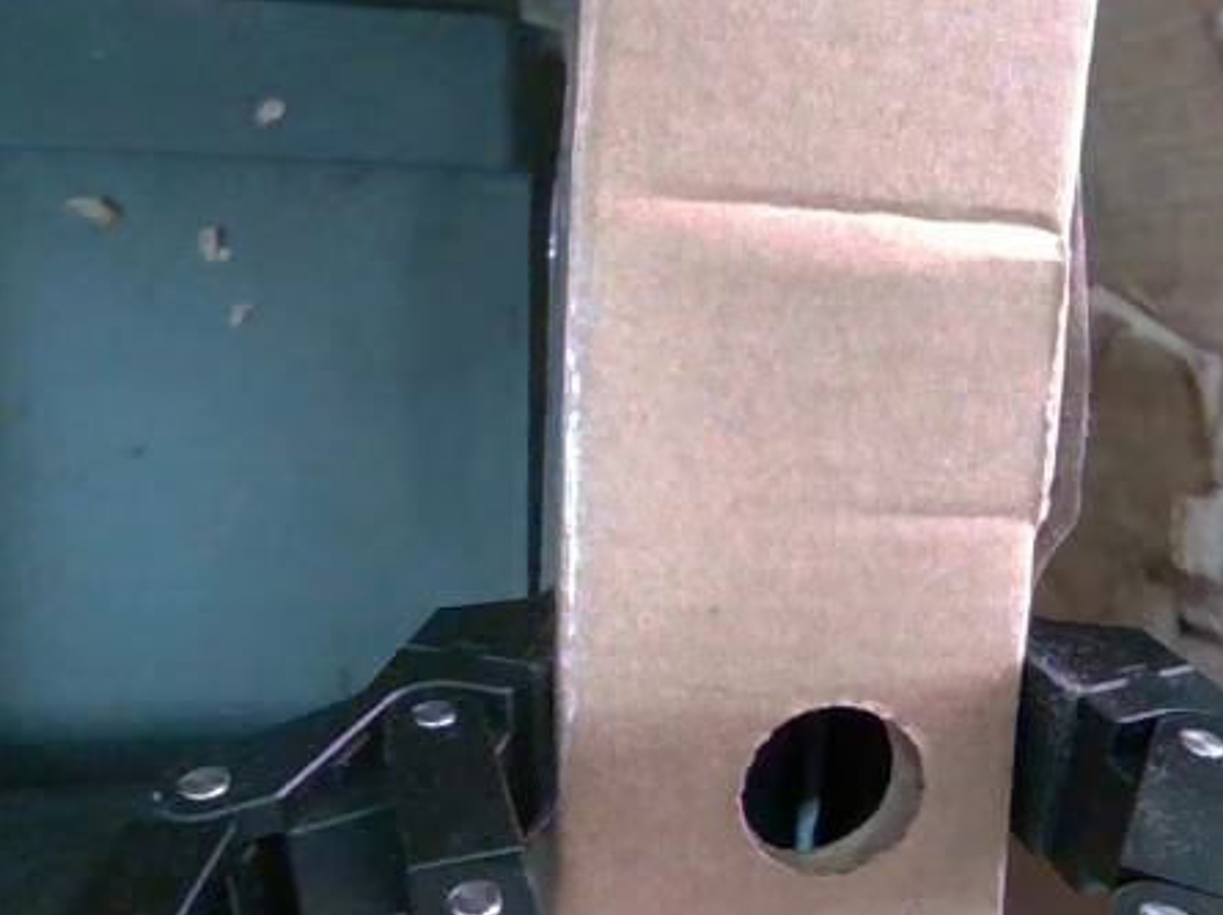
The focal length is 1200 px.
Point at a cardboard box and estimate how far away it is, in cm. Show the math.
Pixel: (823, 344)
Opposite edges: (563, 485), (1044, 505)
Apparent size = sqrt((1044 - 563)**2 + (505 - 485)**2) = 481 px
Real size ~ 5.0 cm
Distance = focal length * real size / apparent size = 1200 * 5.0 / 481 = 12.5 cm
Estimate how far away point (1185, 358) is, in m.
0.158
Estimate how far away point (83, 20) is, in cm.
28.6
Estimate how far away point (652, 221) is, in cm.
11.6
